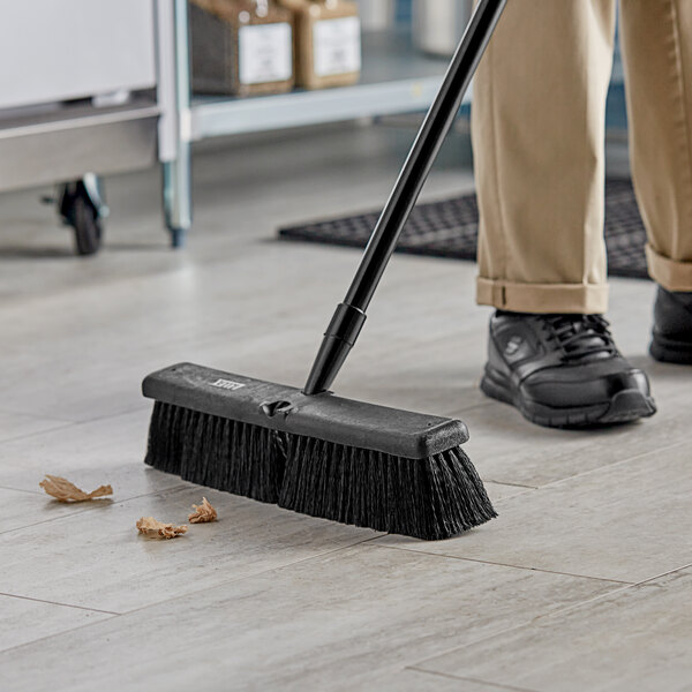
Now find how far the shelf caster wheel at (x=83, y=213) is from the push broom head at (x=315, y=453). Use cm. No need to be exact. roughly 174 centimetres
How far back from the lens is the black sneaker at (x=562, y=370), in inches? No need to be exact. roughly 115 inches
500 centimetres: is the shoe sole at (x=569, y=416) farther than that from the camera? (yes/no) no
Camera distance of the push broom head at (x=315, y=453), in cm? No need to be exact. roughly 252 centimetres
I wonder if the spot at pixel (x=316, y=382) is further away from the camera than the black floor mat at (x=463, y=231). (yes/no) no
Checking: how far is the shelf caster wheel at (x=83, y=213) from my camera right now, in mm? roughly 4163 millimetres
